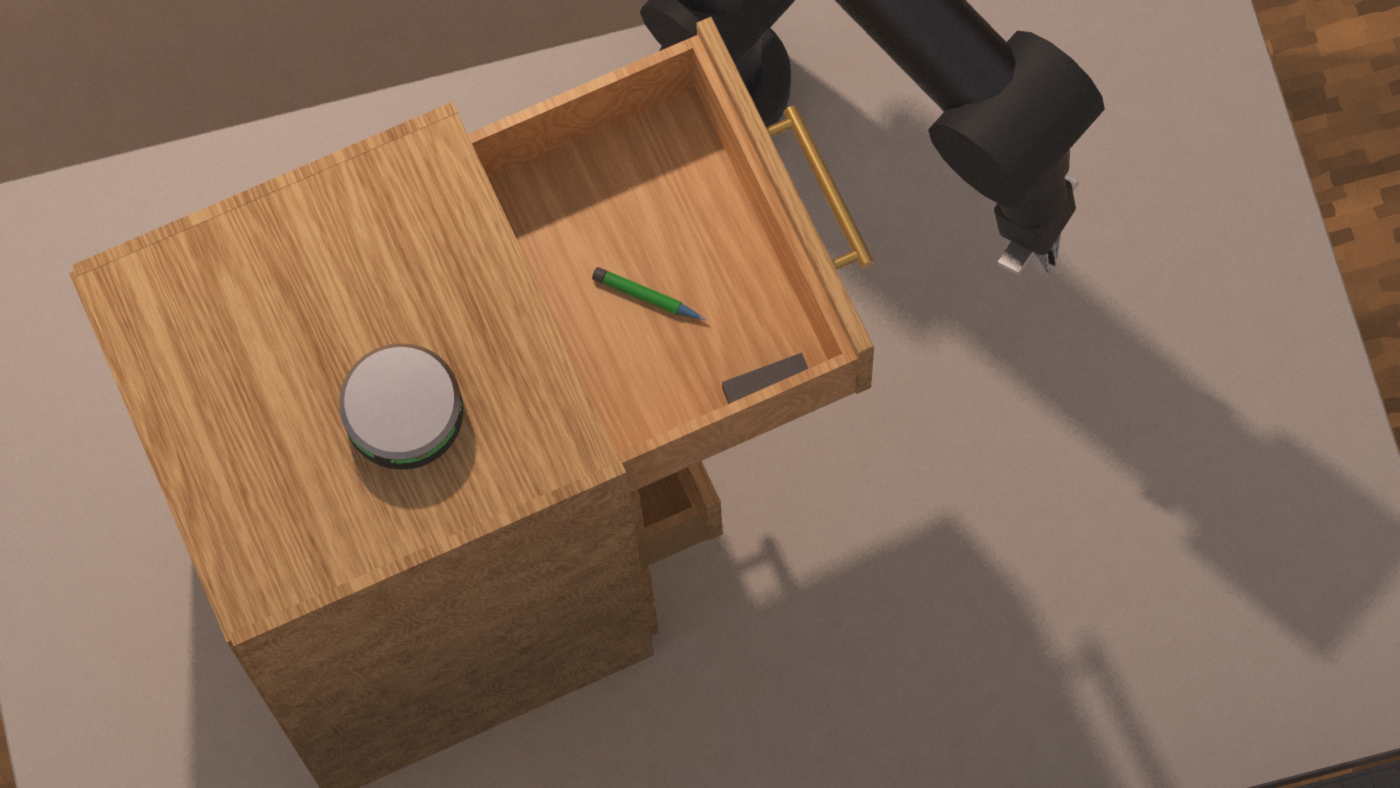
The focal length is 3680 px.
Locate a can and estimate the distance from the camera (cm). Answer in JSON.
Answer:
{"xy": [401, 406], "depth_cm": 257.3}

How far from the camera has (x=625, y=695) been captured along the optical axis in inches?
123.39

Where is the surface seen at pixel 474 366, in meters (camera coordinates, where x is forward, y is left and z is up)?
(2.617, 0.160, 0.020)

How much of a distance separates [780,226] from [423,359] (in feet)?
0.938

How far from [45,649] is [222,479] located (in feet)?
2.047

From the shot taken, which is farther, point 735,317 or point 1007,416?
point 1007,416

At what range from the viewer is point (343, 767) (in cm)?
302.6

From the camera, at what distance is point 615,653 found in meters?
3.076

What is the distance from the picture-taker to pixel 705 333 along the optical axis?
273.7 cm

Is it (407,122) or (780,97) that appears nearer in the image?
(407,122)

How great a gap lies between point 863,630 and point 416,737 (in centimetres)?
39.7

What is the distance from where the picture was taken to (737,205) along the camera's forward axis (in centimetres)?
276.6

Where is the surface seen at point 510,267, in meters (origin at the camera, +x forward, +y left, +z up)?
(2.638, 0.136, 0.091)

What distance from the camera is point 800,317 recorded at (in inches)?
107.82

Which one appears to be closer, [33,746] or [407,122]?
[407,122]

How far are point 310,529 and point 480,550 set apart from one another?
0.122 meters

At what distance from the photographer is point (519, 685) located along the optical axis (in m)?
3.032

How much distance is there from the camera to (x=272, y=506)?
2.590 m
